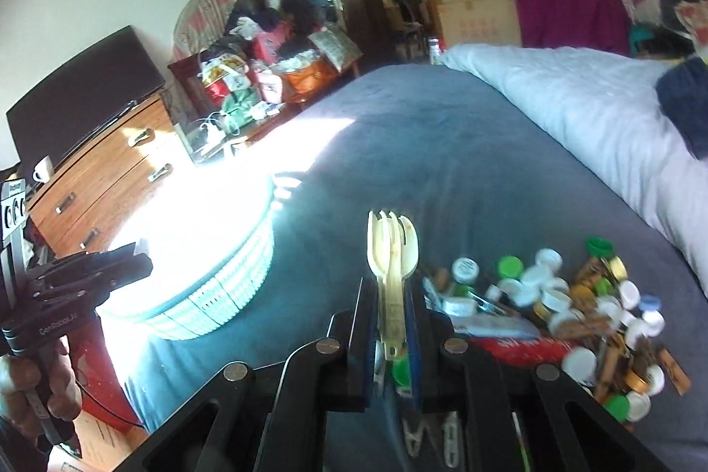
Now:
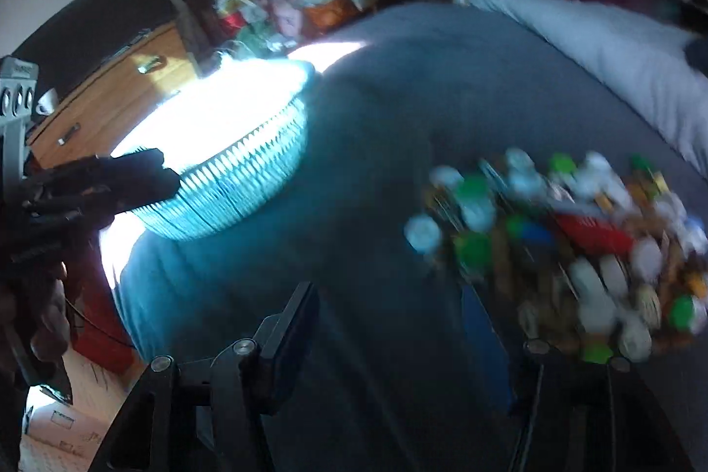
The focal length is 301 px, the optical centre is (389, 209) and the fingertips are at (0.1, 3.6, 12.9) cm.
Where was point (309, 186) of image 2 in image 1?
[276, 295]
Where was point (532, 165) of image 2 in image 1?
[475, 275]
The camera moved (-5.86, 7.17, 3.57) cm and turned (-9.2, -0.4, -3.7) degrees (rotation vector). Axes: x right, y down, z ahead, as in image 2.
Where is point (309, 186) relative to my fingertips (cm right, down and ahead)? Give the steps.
Match in image 1: (276, 295)
Lens distortion: too large to triangulate
Depth ≈ 34.6 cm
Right of the camera ≈ -9.4 cm
Down from the camera ≈ -2.7 cm
Offset = (right, down, depth) - fingertips = (-9.4, -2.7, 34.6) - (0.1, 3.6, 12.9) = (-9.5, -6.3, 21.7) cm
Between the fingers? no
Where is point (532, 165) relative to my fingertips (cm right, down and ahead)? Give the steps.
Match in image 1: (475, 275)
Lens distortion: too large to triangulate
Depth ≈ 30.9 cm
Right of the camera ≈ 16.0 cm
Down from the camera ≈ -4.9 cm
Offset = (right, down, depth) - fingertips = (16.0, -4.9, 30.9) - (0.1, 3.6, 12.9) = (15.9, -8.5, 18.0) cm
Between the fingers? no
